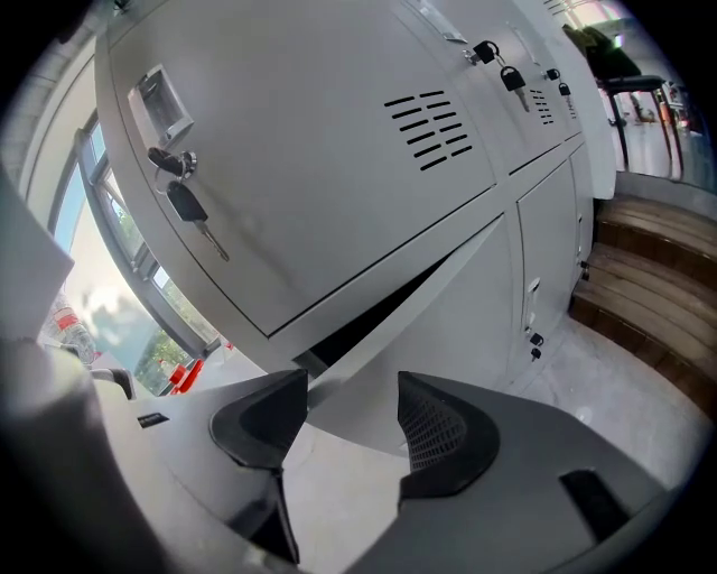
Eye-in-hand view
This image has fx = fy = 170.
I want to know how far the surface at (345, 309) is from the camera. 13.7 centimetres
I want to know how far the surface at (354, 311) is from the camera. 13.9 centimetres
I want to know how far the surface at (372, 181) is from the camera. 10.8 centimetres
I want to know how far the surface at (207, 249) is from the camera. 9.5 centimetres
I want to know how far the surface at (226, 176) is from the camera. 8.3 centimetres
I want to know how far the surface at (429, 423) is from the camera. 6.1 centimetres
